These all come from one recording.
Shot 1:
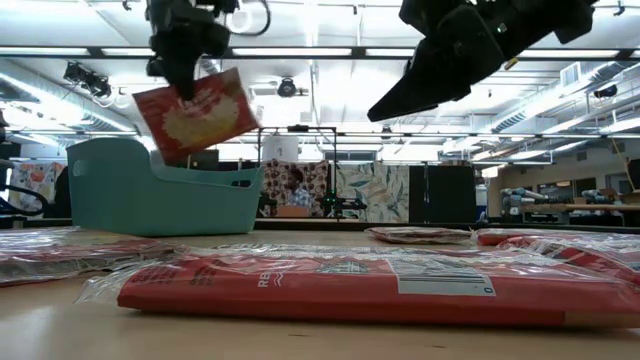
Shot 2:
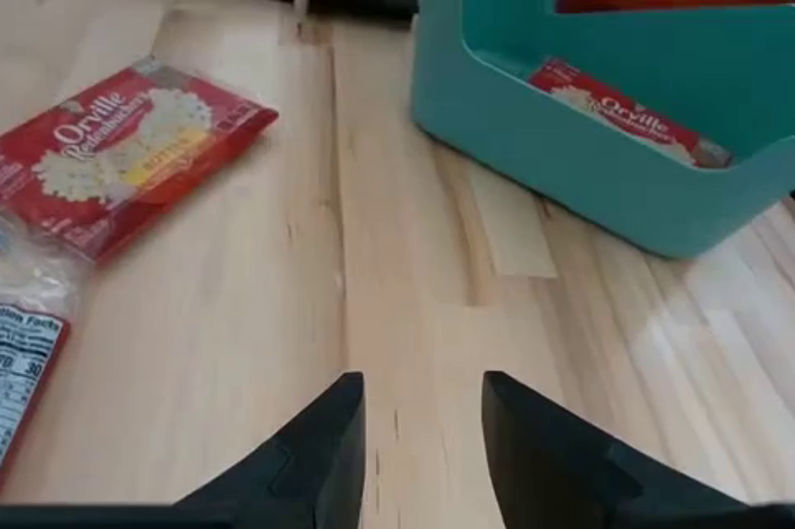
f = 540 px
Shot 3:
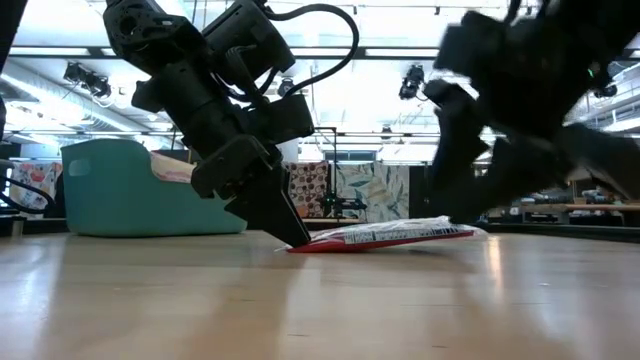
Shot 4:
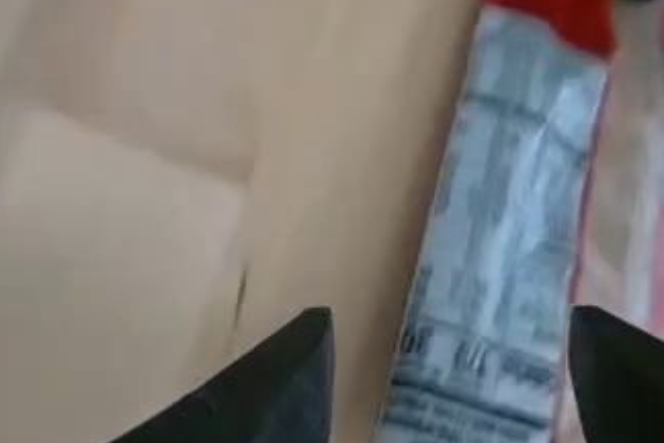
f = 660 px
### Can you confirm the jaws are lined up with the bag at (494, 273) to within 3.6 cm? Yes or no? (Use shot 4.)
yes

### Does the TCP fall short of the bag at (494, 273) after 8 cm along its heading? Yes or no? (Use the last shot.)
no

